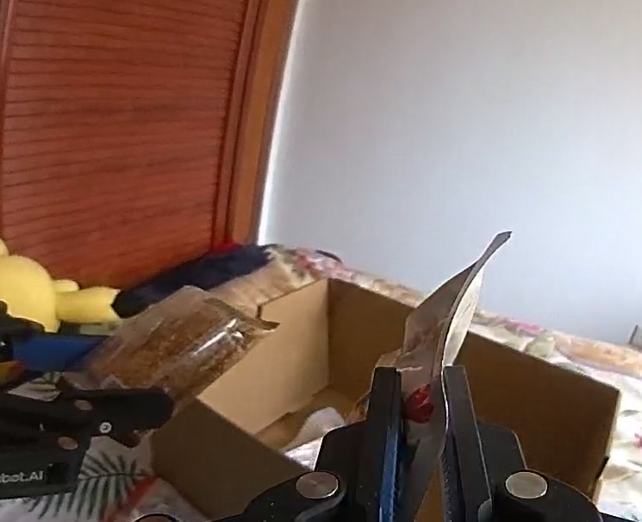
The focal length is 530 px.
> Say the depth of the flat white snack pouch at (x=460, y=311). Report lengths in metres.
roughly 0.13 meters
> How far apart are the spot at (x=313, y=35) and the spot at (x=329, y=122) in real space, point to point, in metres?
roughly 0.41 meters
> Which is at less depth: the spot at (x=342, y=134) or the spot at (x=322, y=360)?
the spot at (x=322, y=360)
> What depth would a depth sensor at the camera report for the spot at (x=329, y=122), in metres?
roughly 2.34 meters
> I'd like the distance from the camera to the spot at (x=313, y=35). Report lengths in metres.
roughly 2.27 meters
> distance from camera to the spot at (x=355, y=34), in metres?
roughly 2.17 meters
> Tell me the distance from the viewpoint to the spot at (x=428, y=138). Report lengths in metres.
roughly 2.12 meters
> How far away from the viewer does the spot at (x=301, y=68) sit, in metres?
roughly 2.35 meters
